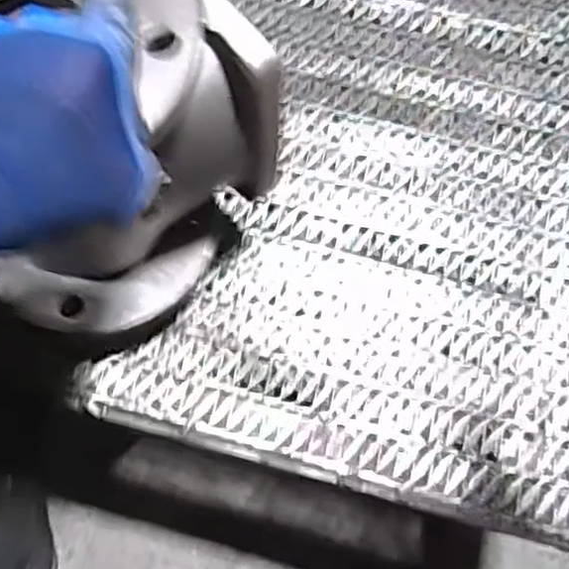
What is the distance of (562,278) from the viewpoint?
1.876ft

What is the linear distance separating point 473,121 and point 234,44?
0.289 meters

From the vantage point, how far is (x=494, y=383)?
0.548 metres

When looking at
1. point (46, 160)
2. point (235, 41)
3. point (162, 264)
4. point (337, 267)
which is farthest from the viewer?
point (337, 267)

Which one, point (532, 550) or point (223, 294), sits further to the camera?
point (532, 550)

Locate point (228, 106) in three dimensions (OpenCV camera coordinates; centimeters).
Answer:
(-3.1, -10.0, 40.0)

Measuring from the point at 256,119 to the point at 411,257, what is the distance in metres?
0.212

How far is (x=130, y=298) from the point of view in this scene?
1.620ft

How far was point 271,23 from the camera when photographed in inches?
24.16

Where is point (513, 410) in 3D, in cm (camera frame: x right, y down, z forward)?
(16.3, 9.0, 54.1)

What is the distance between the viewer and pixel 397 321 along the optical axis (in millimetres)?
552

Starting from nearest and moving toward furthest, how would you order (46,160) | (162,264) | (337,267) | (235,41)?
1. (46,160)
2. (235,41)
3. (162,264)
4. (337,267)

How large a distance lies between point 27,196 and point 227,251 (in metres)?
0.290

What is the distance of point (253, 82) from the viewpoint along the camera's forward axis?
0.387 metres

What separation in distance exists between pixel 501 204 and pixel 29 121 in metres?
0.410

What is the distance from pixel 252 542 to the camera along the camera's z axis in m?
0.689

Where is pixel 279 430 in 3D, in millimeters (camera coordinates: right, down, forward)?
(-5, 103, 523)

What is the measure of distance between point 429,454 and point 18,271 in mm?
316

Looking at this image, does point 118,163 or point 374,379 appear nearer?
point 118,163

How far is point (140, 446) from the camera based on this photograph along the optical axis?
70.1cm

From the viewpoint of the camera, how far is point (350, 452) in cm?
52.4

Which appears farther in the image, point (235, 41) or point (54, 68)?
point (235, 41)

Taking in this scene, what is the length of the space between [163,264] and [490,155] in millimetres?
282
